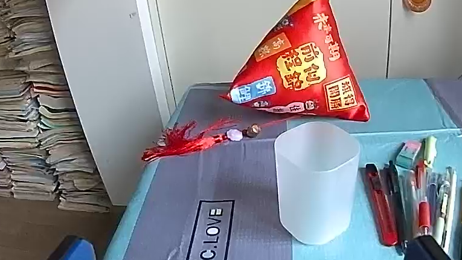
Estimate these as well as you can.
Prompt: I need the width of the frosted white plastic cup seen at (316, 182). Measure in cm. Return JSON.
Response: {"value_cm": 7.3}

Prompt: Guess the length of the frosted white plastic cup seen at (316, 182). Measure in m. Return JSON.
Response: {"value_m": 0.118}

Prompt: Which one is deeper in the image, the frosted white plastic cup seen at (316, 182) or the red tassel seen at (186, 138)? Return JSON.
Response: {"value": "red tassel"}

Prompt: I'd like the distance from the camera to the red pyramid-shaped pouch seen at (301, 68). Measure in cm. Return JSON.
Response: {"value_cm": 47.0}

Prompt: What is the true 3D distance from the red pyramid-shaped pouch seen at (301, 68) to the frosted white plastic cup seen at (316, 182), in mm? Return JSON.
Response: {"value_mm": 209}

